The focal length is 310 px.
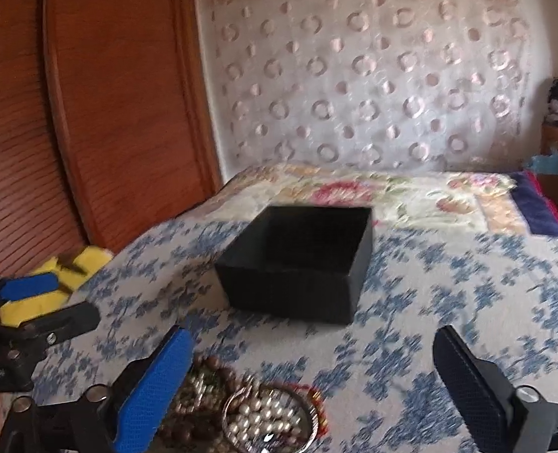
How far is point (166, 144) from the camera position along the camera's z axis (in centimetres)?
123.5

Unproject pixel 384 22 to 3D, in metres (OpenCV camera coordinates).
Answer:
(0.648, -1.373, 1.617)

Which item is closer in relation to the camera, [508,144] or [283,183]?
[283,183]

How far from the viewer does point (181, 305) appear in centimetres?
32.1

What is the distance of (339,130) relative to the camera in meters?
2.09

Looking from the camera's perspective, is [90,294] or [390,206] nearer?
[90,294]

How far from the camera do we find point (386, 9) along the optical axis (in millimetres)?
1567

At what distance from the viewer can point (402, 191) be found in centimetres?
120.5

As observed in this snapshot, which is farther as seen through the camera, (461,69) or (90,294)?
(461,69)

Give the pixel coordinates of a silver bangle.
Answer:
(272,425)

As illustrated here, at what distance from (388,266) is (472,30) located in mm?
2045

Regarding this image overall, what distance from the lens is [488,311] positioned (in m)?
0.22

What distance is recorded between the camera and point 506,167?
1690 mm

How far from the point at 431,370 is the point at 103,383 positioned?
0.29 meters

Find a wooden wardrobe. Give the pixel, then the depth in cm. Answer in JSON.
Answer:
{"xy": [65, 109], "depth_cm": 74.8}

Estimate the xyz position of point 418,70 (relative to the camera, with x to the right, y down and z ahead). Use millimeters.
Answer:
(890, -1059, 1691)

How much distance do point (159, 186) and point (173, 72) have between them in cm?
52.8

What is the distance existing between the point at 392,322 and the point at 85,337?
1.104 feet

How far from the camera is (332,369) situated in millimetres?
215
